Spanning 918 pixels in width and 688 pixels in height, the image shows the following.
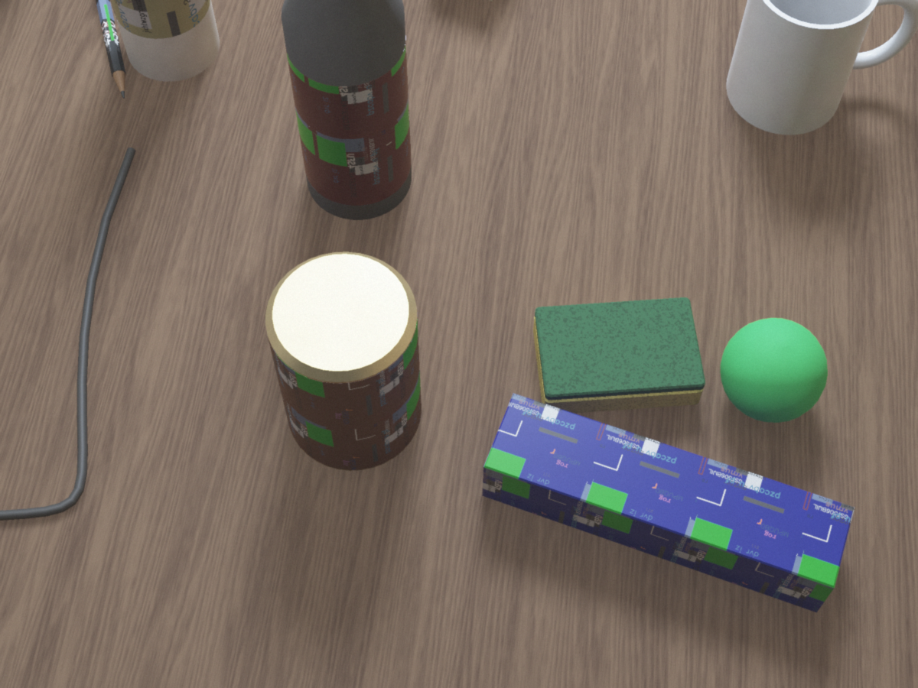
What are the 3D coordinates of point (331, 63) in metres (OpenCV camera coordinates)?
(-0.065, -0.144, 0.702)

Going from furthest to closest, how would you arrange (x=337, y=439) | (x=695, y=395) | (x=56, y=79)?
(x=56, y=79) > (x=695, y=395) > (x=337, y=439)

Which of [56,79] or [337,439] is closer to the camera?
[337,439]

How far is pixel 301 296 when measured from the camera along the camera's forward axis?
66.8 centimetres

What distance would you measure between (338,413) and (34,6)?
0.410 meters

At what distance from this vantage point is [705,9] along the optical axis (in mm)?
908

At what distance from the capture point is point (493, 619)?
0.702 meters

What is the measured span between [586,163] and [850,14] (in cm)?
18.3

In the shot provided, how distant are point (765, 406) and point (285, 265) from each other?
11.35 inches

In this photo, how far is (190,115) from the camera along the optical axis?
2.832 ft

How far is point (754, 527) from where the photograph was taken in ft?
2.250

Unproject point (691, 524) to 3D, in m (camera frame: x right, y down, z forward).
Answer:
(0.116, 0.091, 0.686)

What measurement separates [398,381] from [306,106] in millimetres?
172

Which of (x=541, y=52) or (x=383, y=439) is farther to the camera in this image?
(x=541, y=52)

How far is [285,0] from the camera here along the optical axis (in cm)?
71.4

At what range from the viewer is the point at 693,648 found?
0.695 m

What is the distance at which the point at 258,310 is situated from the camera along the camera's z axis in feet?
2.600
